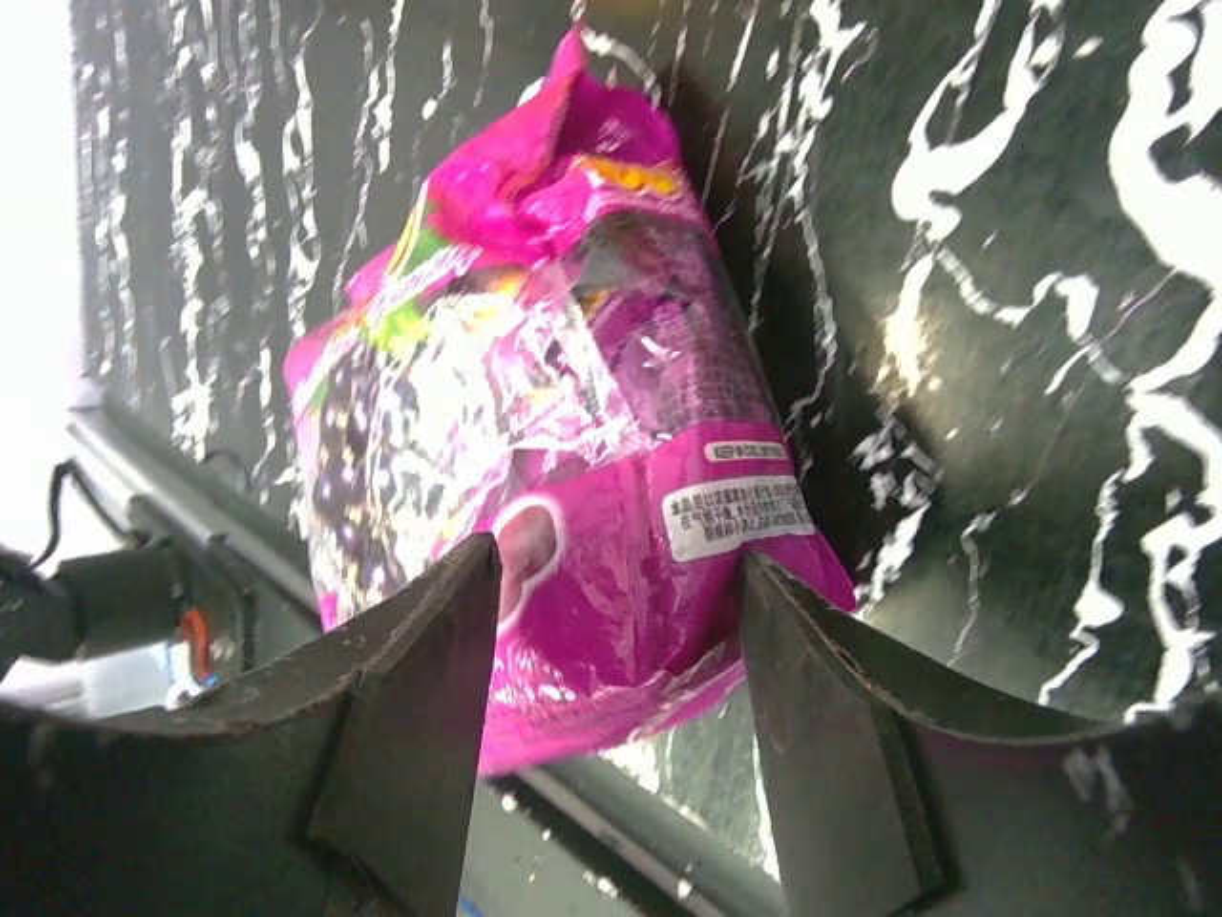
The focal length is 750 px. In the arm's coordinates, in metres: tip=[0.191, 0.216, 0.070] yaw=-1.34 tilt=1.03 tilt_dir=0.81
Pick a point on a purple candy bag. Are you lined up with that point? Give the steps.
Purple candy bag: at (537, 373)
Going straight down, the gripper lands at: (609, 564)
Error right in the picture ≈ -0.011 m
Error up in the picture ≈ 0.037 m
Picture right, in the arm's axes = (cos(yaw), sin(yaw)) = (cos(-1.34), sin(-1.34)) = (0.229, -0.973)
Picture up, in the arm's axes = (-sin(yaw), cos(yaw)) = (0.973, 0.229)
Move = error right × picture right + error up × picture up = -0.011 × (0.229, -0.973) + 0.037 × (0.973, 0.229) = (0.033, 0.019) m
Goal = tip + move = (0.191, 0.216) + (0.033, 0.019) = (0.224, 0.235) m
Length of the move = √(0.033² + 0.019²) = 0.038 m
Lined up (within 0.02 m)? 0.038 ≥ 0.02, so no
